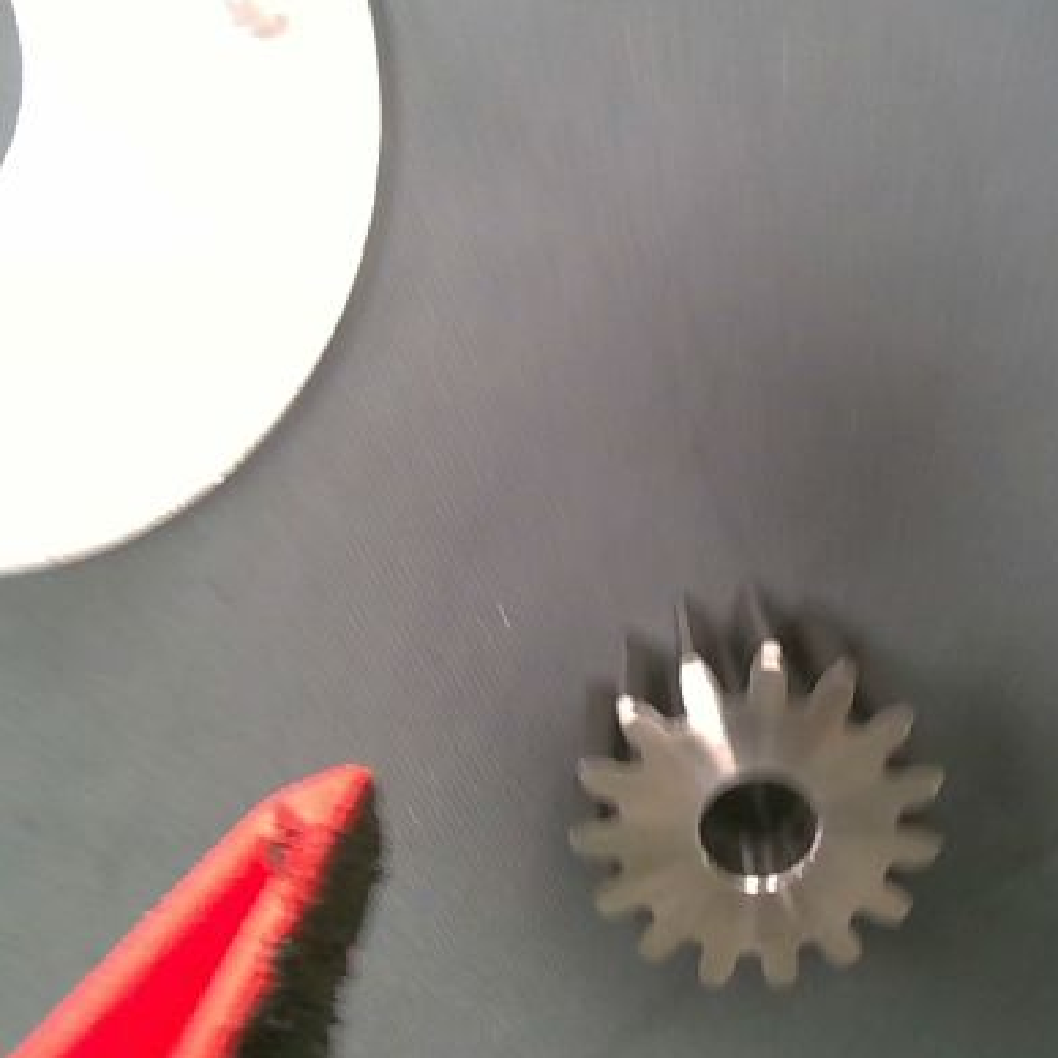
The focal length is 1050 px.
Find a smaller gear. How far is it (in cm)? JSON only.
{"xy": [756, 827], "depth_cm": 15.6}
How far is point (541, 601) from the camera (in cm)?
16.1
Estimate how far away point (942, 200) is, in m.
0.153
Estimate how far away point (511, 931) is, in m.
0.170
